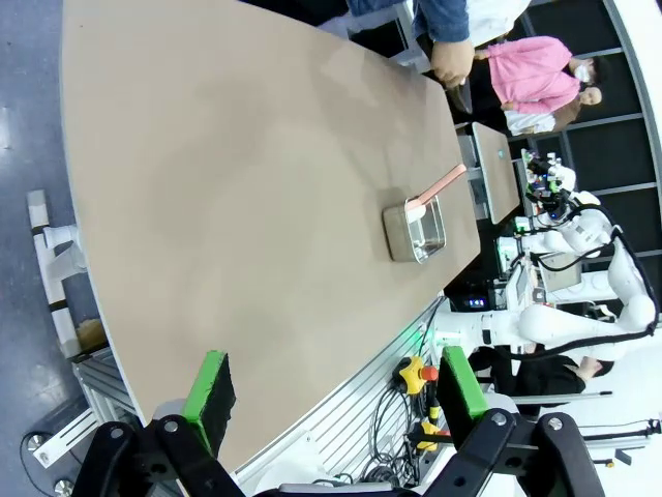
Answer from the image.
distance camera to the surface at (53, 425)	86.7 centimetres
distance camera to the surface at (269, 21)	51.2 centimetres
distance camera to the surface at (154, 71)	35.2 centimetres
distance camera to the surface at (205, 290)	38.3 centimetres
